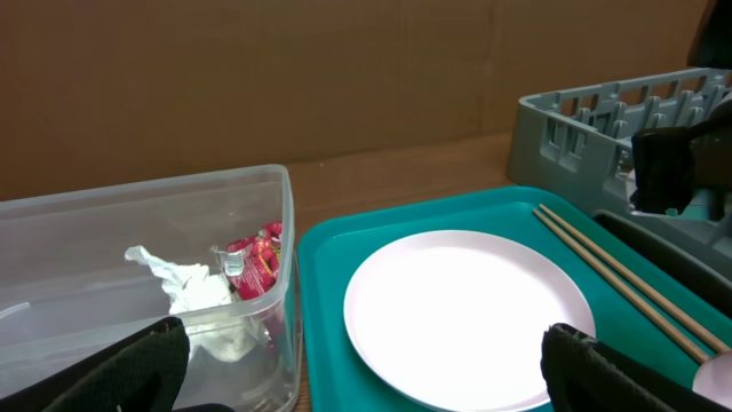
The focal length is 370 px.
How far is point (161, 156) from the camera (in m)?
0.575
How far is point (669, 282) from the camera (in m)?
0.303
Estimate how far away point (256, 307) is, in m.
0.190
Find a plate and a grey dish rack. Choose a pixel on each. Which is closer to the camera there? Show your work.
Plate: pixel (459, 296), depth ≈ 31.4 cm
Grey dish rack: pixel (578, 124), depth ≈ 38.7 cm
Depths: 31.4 < 38.7
Answer: plate
